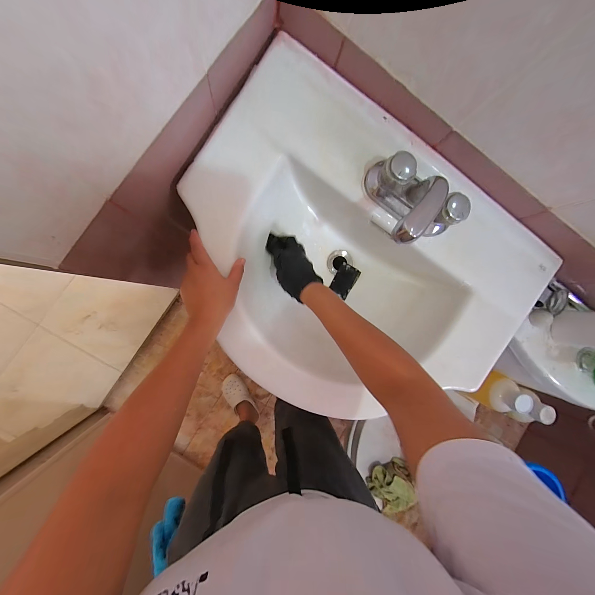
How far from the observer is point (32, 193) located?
8.81 inches

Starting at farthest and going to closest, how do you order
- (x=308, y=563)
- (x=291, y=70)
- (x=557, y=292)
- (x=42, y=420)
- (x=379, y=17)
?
(x=42, y=420) → (x=557, y=292) → (x=291, y=70) → (x=379, y=17) → (x=308, y=563)

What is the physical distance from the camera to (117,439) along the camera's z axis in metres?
0.261

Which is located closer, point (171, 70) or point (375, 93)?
point (171, 70)

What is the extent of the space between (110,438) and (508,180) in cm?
64.5

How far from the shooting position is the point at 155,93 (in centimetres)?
27.1

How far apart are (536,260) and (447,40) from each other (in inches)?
14.40

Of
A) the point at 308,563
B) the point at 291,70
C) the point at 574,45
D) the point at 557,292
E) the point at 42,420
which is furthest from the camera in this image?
the point at 42,420

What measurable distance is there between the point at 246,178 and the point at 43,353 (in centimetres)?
111.7

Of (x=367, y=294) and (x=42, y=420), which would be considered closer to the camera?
(x=367, y=294)

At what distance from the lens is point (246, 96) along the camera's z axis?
389 millimetres

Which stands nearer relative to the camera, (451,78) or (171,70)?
(171,70)

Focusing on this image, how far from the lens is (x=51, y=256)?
0.917ft

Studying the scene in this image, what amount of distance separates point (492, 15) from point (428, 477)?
0.446 meters

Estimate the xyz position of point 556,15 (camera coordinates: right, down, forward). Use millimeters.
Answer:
(237, -258, 236)

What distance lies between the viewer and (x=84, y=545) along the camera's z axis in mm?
202

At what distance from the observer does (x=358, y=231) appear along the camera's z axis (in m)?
0.585

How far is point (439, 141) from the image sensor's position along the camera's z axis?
41.0 centimetres

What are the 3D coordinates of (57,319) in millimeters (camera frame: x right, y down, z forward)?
(-945, 88, 1018)

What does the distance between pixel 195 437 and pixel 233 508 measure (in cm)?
81.6

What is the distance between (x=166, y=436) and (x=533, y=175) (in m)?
0.601

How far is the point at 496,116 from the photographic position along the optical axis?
0.333 meters

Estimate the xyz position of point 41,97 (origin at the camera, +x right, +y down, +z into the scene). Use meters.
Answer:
(-0.180, -0.140, 0.181)
